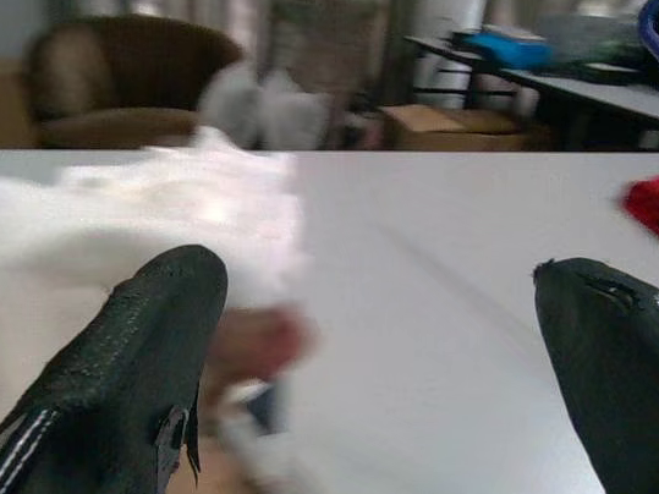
Tell me by how much point (406, 281) is farther from the camera than point (616, 303). A rough figure will do. Use a full sentence.
With point (616, 303) set to zero depth, point (406, 281) sits at 32 cm.

